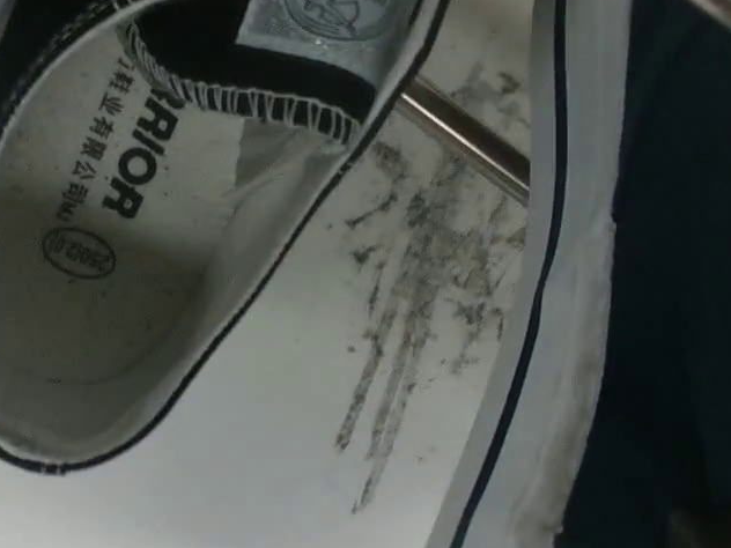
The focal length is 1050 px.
Query: depth from camera for pixel x=140, y=516
I need it in centimeters.
Result: 33.5
Query: Looking at this photo, what's the depth of pixel x=294, y=482, in centimeters?
Result: 34.3
Query: the depth at pixel x=434, y=493, in centimeters?
Result: 34.9
Query: i need the depth for pixel x=209, y=528
I need it in centimeters.
Result: 33.8
Query: What is the true 3D distance from pixel x=209, y=528 to pixel x=294, y=482, in centimeters?
Result: 3.1
Query: please estimate depth for pixel x=13, y=484
I need it in centimeters.
Result: 32.9
Query: how far away is pixel x=140, y=516 from pixel x=13, y=484
I need it in centimeters.
Result: 4.1
Query: Work out how far pixel x=421, y=288 is from the camera's viewpoint. I need it in centimeters.
Result: 35.2
